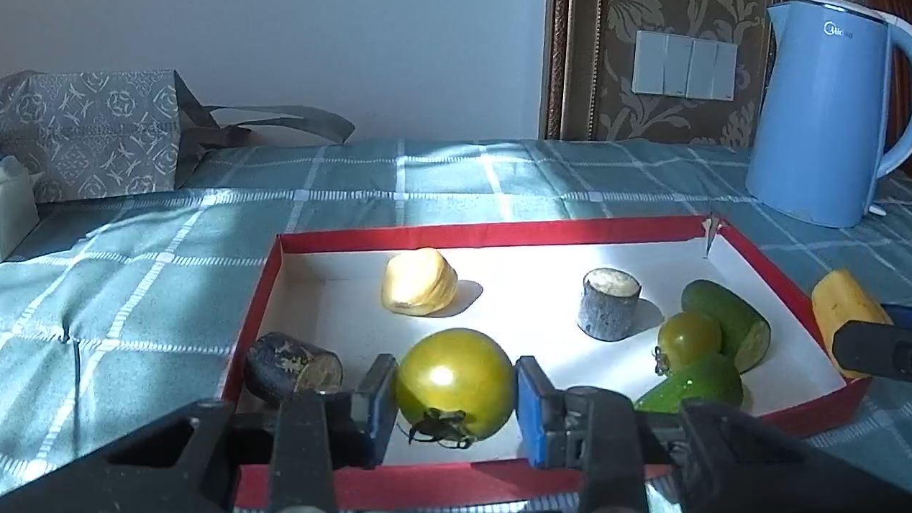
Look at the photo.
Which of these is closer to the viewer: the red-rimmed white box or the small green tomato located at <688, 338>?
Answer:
The small green tomato.
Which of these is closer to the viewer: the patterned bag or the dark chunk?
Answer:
The dark chunk.
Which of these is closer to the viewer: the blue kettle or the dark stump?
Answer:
The dark stump.
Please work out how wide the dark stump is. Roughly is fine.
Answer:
33 millimetres.
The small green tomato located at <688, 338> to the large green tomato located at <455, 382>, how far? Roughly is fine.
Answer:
174 millimetres.
